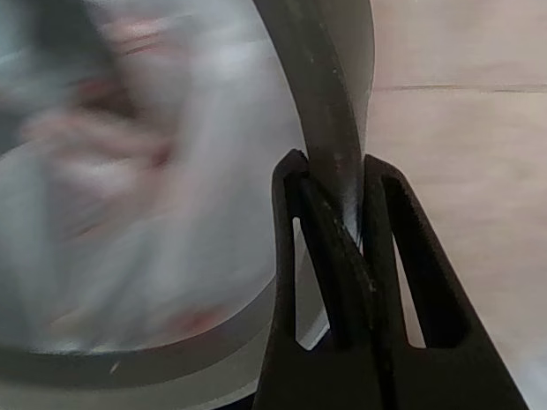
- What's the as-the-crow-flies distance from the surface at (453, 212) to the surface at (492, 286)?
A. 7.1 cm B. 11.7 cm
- B.
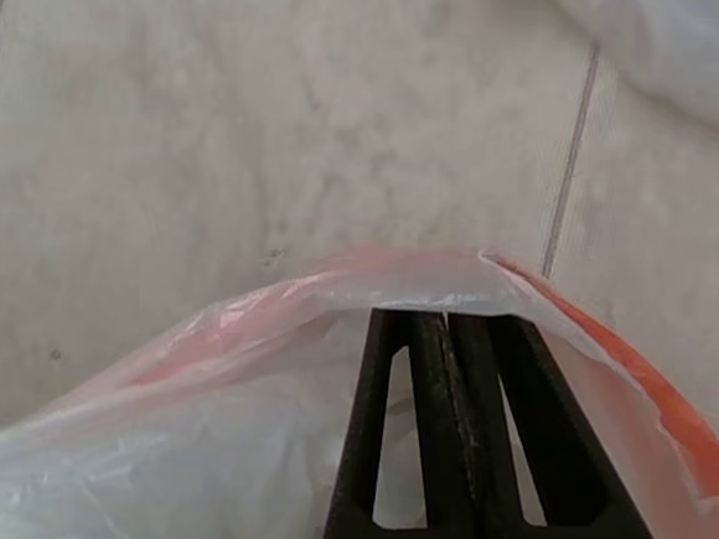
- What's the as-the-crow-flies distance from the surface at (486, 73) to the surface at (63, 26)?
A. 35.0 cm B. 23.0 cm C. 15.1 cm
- B.
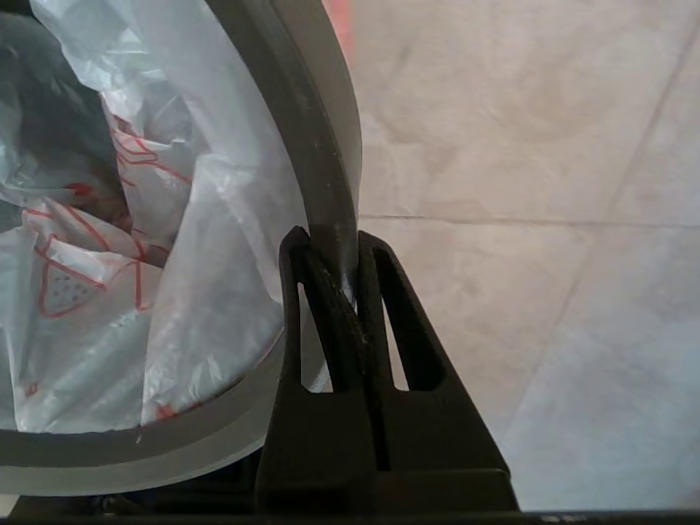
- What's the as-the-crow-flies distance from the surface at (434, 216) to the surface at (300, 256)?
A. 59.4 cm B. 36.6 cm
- B.
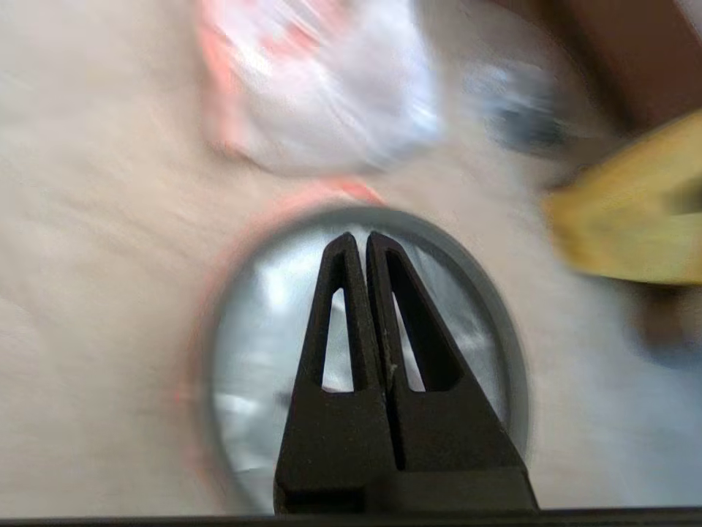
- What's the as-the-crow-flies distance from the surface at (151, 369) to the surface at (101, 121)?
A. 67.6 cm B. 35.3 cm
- B.
